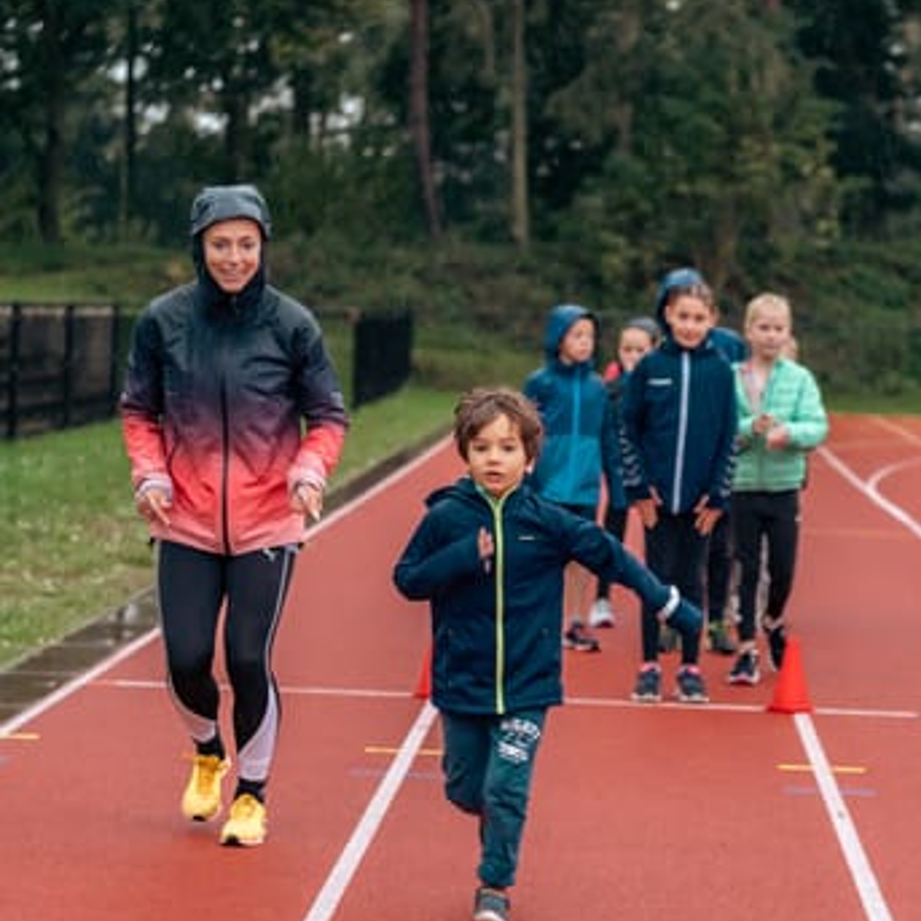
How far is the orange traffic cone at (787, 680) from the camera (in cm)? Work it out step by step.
Opposite edges: (790, 636), (789, 716)
True size ≈ 35.8 cm
Apparent size = √((790 − 789)² + (716 − 636)²) = 80 px
Focal length ≈ 2620 px
Depth = focal length × true size ÷ apparent size = 2620 × 35.8 ÷ 80 = 1172.4 cm
